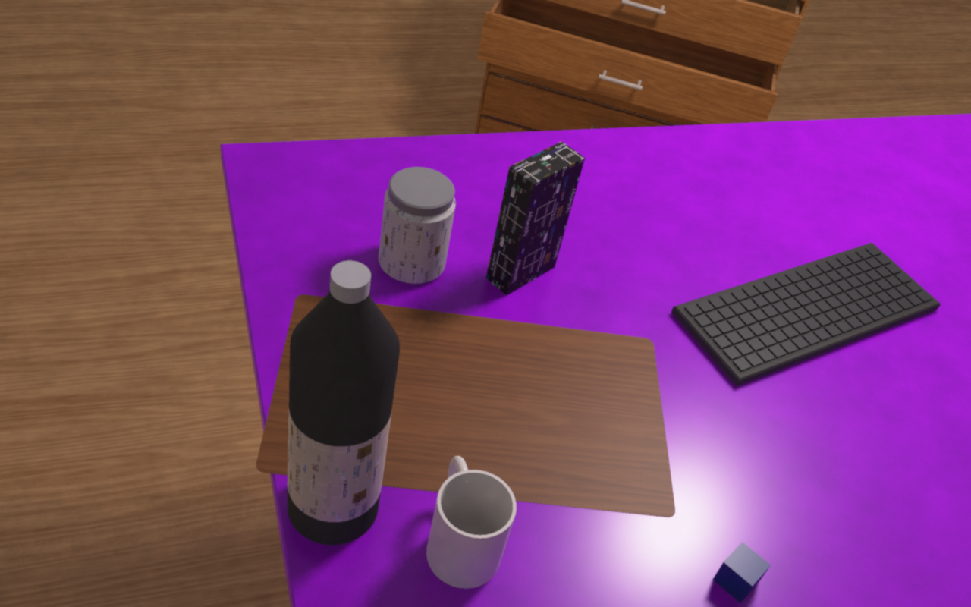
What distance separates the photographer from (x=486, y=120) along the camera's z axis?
285.8cm

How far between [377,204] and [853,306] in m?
0.631

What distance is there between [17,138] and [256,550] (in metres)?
1.481

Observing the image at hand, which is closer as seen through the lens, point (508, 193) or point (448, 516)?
point (448, 516)

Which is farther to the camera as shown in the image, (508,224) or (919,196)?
(919,196)

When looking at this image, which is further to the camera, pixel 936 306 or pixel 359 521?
pixel 936 306

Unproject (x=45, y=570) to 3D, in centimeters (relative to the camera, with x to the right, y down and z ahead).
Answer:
(-82.8, 50.2, 182.4)

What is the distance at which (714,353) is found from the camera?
45.63 inches

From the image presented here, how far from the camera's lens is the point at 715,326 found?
118.4cm

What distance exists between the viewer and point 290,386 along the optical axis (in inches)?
31.42

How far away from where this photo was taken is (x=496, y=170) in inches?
53.83

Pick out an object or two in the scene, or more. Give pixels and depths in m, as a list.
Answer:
- bottle (340, 410): 0.772 m
- block (741, 572): 0.923 m

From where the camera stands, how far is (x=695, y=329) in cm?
118.0

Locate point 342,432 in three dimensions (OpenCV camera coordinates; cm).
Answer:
(-11.7, 10.5, 79.3)

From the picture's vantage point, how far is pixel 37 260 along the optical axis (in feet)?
7.798

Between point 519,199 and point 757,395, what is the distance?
36.2 centimetres

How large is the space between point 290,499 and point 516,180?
42.8cm

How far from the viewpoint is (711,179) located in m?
1.432
